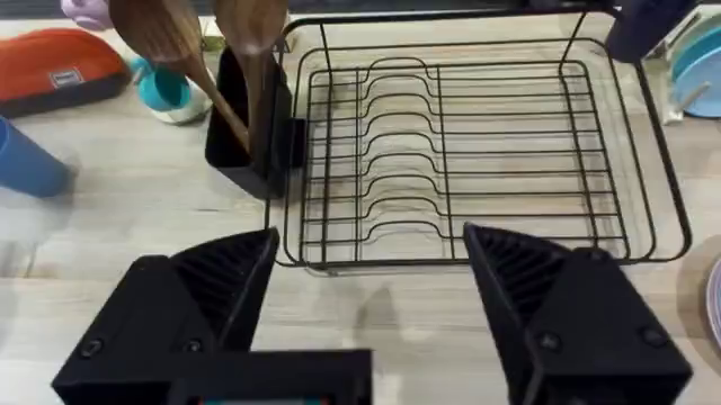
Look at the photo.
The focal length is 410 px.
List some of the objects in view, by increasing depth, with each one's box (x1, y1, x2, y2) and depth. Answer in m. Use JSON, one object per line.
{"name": "wooden spoon", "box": [109, 0, 250, 153], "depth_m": 0.376}
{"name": "wooden spoon", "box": [214, 0, 288, 133], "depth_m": 0.383}
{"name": "black utensil holder", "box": [205, 48, 305, 199], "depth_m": 0.451}
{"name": "blue plate", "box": [671, 27, 721, 83], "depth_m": 0.461}
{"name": "blue plastic cup", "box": [0, 117, 70, 198], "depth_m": 0.479}
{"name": "blue plastic cup", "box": [139, 69, 190, 111], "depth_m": 0.489}
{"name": "teal and white cup", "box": [131, 58, 211, 124], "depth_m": 0.504}
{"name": "orange pouch", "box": [0, 28, 130, 117], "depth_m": 0.532}
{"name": "black wire dish rack", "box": [266, 9, 691, 273], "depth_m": 0.533}

